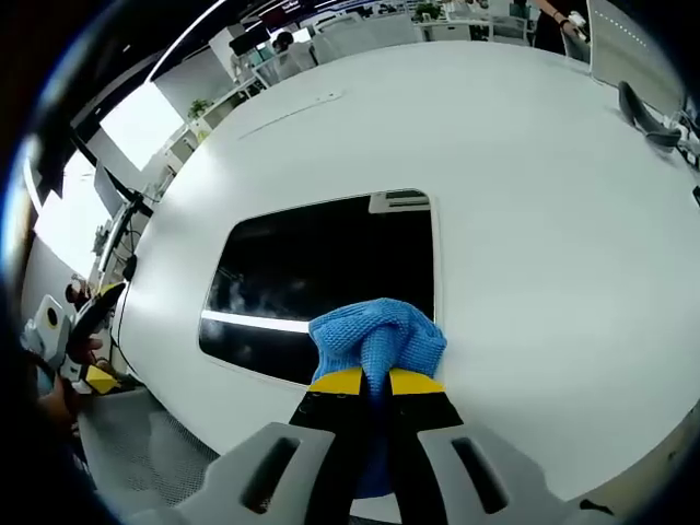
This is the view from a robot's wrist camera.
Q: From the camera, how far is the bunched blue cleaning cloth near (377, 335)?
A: Depth: 104 mm.
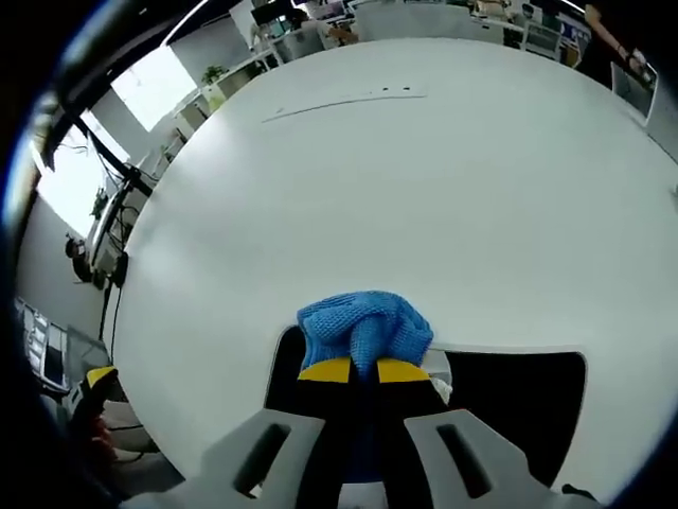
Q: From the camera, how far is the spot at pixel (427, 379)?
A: Depth: 81 mm.
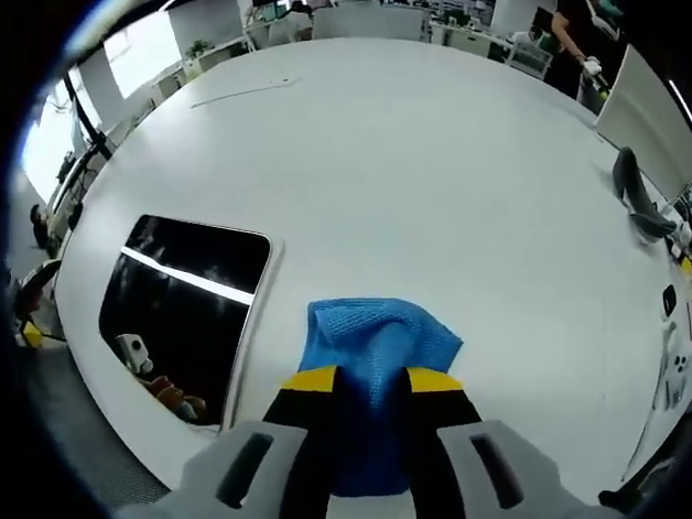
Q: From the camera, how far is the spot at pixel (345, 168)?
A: Depth: 202 mm.
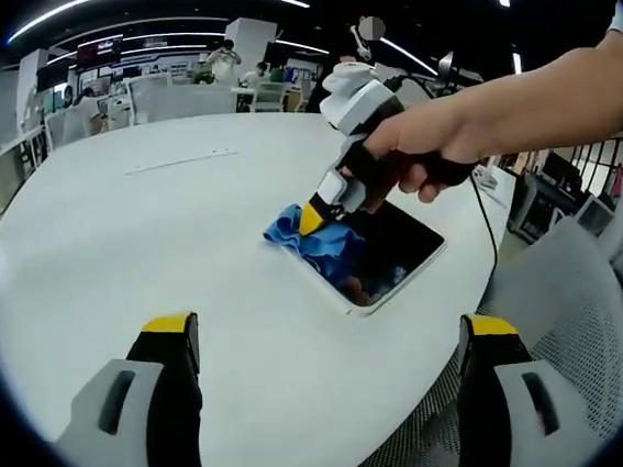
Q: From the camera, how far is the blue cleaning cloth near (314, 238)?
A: Depth: 272 mm.
